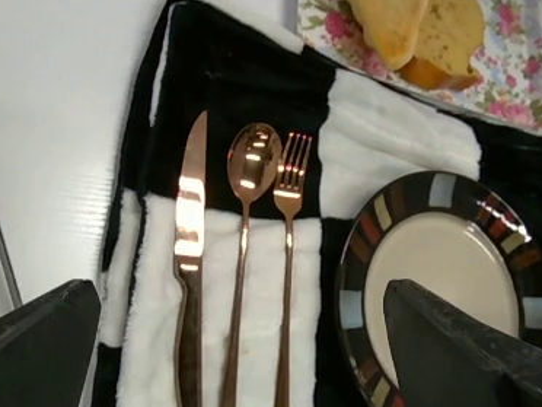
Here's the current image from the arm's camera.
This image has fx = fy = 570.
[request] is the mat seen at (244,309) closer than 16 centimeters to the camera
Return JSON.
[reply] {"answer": false}
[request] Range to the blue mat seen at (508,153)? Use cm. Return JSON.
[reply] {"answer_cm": null}
